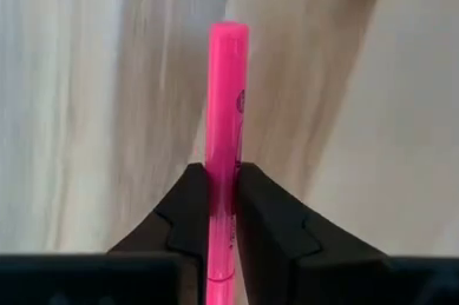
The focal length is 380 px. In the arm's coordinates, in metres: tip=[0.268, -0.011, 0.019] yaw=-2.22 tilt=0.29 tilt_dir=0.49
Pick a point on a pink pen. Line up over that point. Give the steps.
Pink pen: pixel (225, 100)
Going straight down, the gripper lands at: (239, 152)
Gap right in the picture ≈ 0.002 m
Gap up in the picture ≈ 0.025 m
Picture right, in the arm's axes = (cos(yaw), sin(yaw)) = (cos(-2.22), sin(-2.22)) = (-0.605, -0.797)
Picture up, in the arm's axes = (-sin(yaw), cos(yaw)) = (0.797, -0.605)
Move = gap right × picture right + gap up × picture up = 0.002 × (-0.605, -0.797) + 0.025 × (0.797, -0.605) = (0.019, -0.017) m
Goal = tip + move = (0.268, -0.011) + (0.019, -0.017) = (0.287, -0.028) m
Length of the move = √(0.019² + (-0.017)²) = 0.025 m
Lined up already (within 0.02 m)? 0.025 ≥ 0.02, so no
